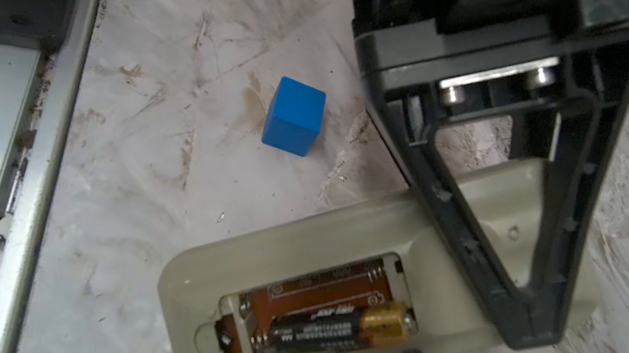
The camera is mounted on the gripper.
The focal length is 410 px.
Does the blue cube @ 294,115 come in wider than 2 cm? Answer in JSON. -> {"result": true}
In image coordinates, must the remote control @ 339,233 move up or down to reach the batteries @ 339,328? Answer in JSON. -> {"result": "down"}
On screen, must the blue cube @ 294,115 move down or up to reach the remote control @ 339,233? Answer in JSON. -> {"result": "down"}
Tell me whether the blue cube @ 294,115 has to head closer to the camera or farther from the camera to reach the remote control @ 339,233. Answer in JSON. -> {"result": "closer"}
